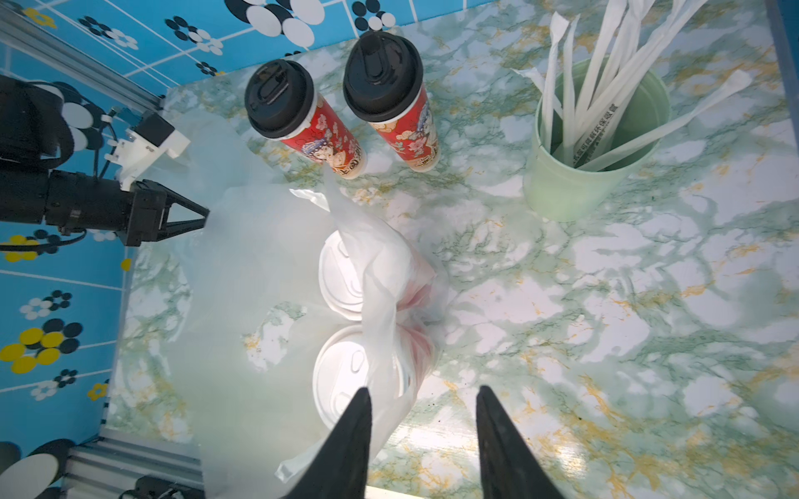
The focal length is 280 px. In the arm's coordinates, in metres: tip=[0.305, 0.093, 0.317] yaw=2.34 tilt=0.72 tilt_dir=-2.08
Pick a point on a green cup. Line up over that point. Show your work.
Green cup: pixel (564, 193)
Going straight down, the gripper lands at: (469, 335)
Error right in the picture ≈ 0.105 m
Error up in the picture ≈ 0.140 m
Picture right, in the arm's axes = (cos(yaw), sin(yaw)) = (cos(2.34), sin(2.34)) = (-0.696, 0.718)
Picture up, in the arm's axes = (-sin(yaw), cos(yaw)) = (-0.718, -0.696)
Move = error right × picture right + error up × picture up = 0.105 × (-0.696, 0.718) + 0.140 × (-0.718, -0.696) = (-0.174, -0.022) m
Goal = tip + move = (0.305, 0.093) + (-0.174, -0.022) = (0.131, 0.071) m
Length of the move = √((-0.174)² + (-0.022)²) = 0.175 m
Lined up before moving (within 0.02 m)? 0.175 ≥ 0.02, so no
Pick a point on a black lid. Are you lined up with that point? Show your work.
Black lid: pixel (384, 70)
Going straight down, the gripper lands at: (469, 335)
Error right in the picture ≈ -0.066 m
Error up in the picture ≈ 0.249 m
Picture right, in the arm's axes = (cos(yaw), sin(yaw)) = (cos(2.34), sin(2.34)) = (-0.696, 0.718)
Picture up, in the arm's axes = (-sin(yaw), cos(yaw)) = (-0.718, -0.696)
Move = error right × picture right + error up × picture up = -0.066 × (-0.696, 0.718) + 0.249 × (-0.718, -0.696) = (-0.133, -0.221) m
Goal = tip + move = (0.305, 0.093) + (-0.133, -0.221) = (0.172, -0.128) m
Length of the move = √((-0.133)² + (-0.221)²) = 0.258 m
Lined up (within 0.02 m)? 0.258 ≥ 0.02, so no
